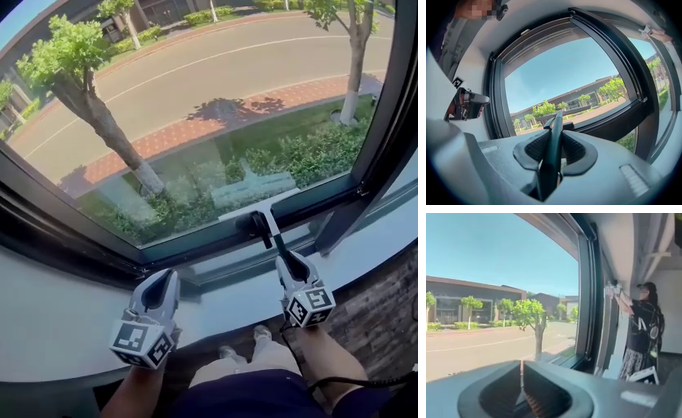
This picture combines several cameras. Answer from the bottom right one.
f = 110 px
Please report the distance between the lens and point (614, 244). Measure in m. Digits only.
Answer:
0.826
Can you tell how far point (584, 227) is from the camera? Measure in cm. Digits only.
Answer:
49.3
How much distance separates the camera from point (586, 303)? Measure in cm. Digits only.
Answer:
65.4
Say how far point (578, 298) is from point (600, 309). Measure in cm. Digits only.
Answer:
14.3
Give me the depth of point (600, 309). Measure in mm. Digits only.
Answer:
655
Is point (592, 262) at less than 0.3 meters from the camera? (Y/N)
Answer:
N
